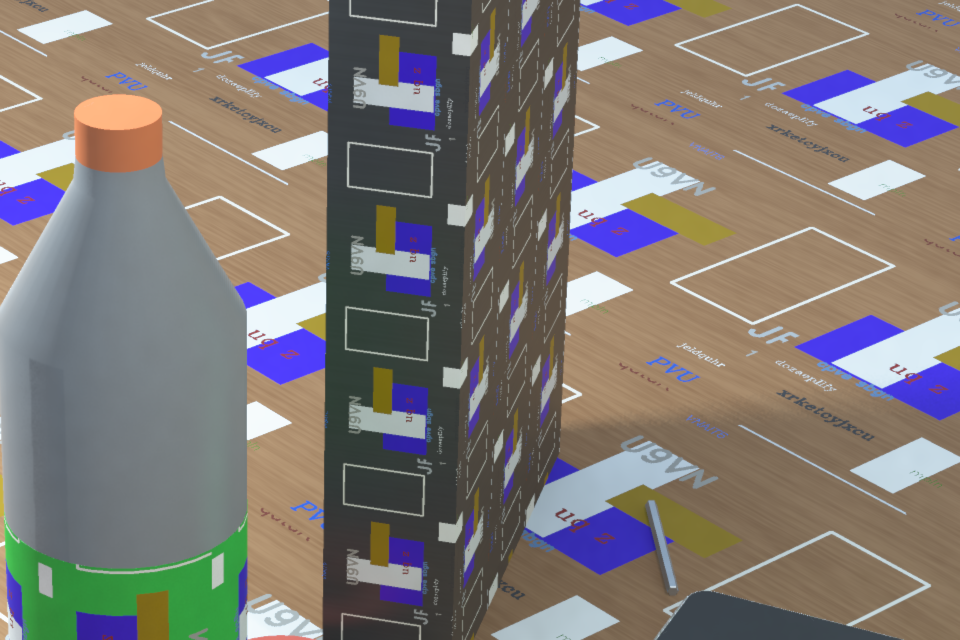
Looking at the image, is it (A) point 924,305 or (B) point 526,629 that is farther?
(A) point 924,305

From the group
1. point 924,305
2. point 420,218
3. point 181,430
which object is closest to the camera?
point 181,430

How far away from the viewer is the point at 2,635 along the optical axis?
1.449 metres

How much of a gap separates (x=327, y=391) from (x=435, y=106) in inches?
5.37

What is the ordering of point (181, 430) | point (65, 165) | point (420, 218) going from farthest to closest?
point (65, 165)
point (420, 218)
point (181, 430)

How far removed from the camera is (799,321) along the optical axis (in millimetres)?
1729

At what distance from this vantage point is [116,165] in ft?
3.822

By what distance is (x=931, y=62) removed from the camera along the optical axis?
2034 millimetres

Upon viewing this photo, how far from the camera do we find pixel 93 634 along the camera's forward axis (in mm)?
1218

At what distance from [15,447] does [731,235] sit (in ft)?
2.250

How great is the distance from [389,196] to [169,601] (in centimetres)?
19.8

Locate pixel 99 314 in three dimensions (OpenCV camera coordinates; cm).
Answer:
(-13.0, -0.2, 117.0)

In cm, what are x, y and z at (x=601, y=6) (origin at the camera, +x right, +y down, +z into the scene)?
(7.4, -19.2, 209.7)

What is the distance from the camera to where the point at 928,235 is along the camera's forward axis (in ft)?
5.981

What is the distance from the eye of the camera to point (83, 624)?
1.217 metres

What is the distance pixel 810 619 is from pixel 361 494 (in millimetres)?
212

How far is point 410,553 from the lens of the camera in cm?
139.6

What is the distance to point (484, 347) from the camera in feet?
4.569

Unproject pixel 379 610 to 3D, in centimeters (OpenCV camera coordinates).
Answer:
(-4.1, 12.0, 141.2)

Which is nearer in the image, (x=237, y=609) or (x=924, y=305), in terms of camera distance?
(x=237, y=609)

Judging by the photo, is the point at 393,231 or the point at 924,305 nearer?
the point at 393,231

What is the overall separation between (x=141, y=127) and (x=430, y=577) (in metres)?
0.307

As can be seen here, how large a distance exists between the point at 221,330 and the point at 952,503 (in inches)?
19.55
